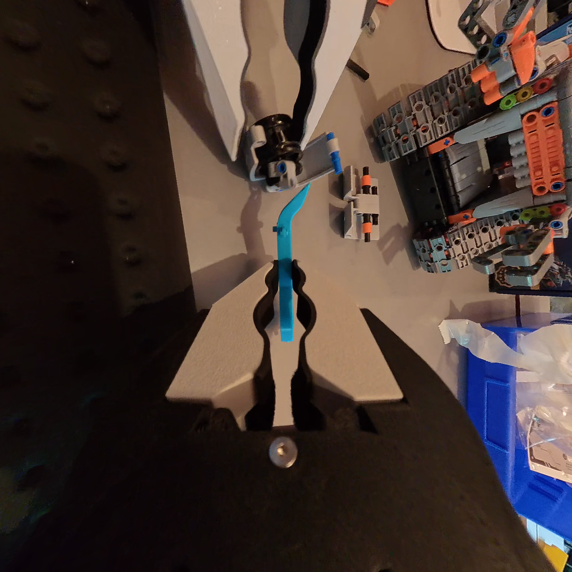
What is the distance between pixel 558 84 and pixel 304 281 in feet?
0.630

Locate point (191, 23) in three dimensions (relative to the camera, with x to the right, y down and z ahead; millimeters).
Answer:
(-37, -102, 93)

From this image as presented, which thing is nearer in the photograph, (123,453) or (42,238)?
(123,453)

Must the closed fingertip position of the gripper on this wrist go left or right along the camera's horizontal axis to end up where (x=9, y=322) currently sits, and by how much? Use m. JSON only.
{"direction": "left", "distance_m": 0.108}

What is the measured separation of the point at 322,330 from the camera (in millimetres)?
85

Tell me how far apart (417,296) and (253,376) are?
0.810ft

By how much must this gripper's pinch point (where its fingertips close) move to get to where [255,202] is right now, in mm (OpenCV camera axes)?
(-21, -42, 13)

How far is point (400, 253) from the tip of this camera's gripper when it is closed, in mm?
150

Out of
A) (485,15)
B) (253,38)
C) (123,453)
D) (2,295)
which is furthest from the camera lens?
(485,15)

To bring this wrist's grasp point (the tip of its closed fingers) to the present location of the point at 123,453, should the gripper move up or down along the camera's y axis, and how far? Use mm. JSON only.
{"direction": "down", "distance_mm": 51}

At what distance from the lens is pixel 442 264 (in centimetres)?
23.1

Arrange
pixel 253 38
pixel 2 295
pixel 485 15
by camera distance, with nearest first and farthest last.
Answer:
pixel 2 295 → pixel 253 38 → pixel 485 15

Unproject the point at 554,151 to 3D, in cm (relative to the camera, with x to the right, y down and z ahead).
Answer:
(17.8, -8.9, 15.9)

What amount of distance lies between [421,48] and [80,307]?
1.250 feet

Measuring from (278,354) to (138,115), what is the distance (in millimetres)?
159

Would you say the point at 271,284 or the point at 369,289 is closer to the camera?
the point at 271,284

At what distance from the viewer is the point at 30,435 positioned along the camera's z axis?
9.7cm

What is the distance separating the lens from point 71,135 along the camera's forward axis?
101 mm

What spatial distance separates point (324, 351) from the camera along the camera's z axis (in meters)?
0.076

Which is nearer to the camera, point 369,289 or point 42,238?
point 42,238

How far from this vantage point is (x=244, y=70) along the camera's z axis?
10.8cm

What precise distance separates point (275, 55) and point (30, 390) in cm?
23.8

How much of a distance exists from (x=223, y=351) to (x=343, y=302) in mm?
51

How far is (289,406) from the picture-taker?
0.597 ft

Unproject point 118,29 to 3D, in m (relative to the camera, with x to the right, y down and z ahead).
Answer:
(-0.075, -0.115, 0.108)

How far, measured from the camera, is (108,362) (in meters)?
0.109

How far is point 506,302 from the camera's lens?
14.88 inches
